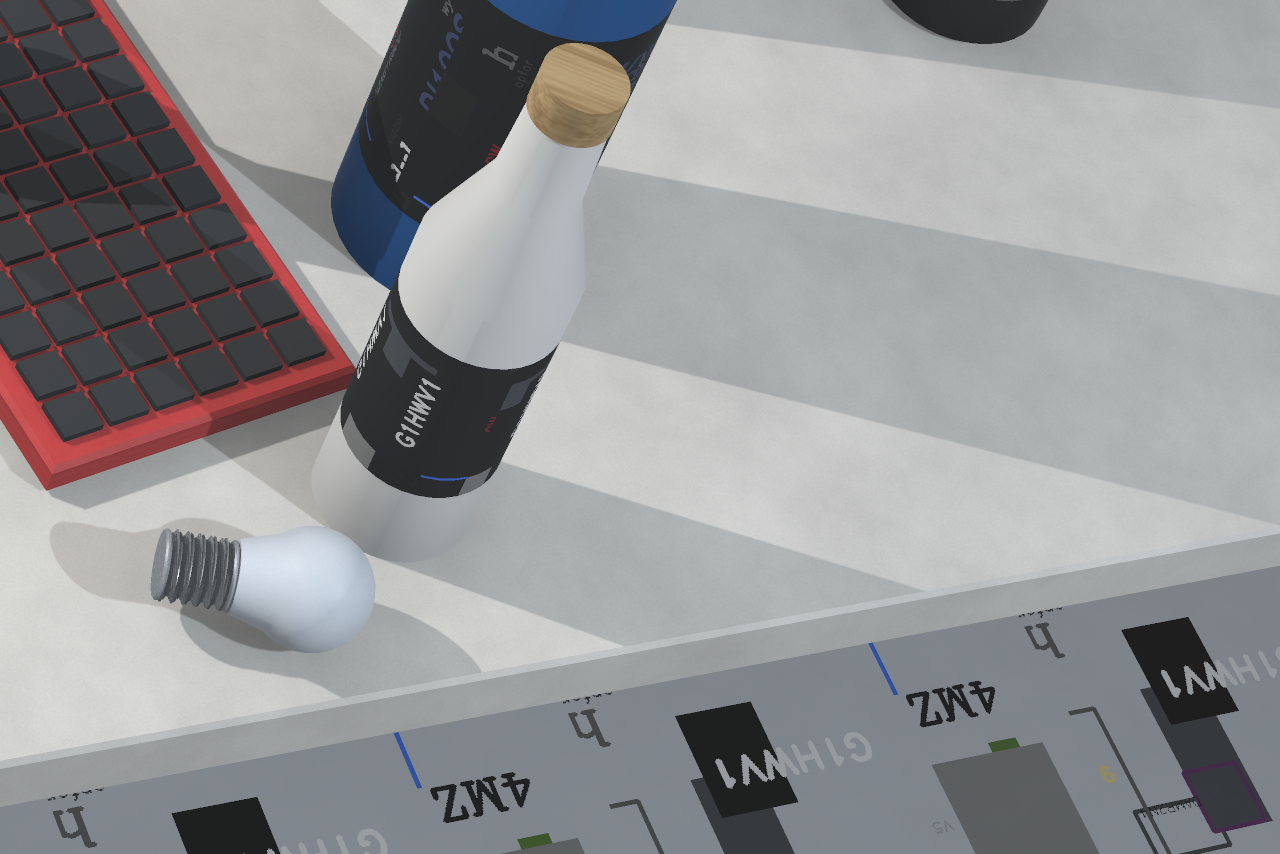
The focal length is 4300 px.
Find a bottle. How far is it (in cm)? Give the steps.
Position in the image: (471, 324)
Endpoints: (403, 262), (560, 339)
Apparent size = sqrt((560 - 403)^2 + (339 - 262)^2) = 175 px
Real size: about 5.9 cm
Distance from the camera = focal length * real size / apparent size = 4300 * 5.9 / 175 = 145.0 cm
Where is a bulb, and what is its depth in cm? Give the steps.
Position in the image: (273, 582)
Endpoints: (151, 589), (374, 589)
Apparent size = 374 - 151 = 223 px
Real size: about 7.6 cm
Distance from the camera = focal length * real size / apparent size = 4300 * 7.6 / 223 = 146.5 cm
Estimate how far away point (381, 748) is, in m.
2.58
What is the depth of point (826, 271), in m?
1.69
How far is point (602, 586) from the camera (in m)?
1.56
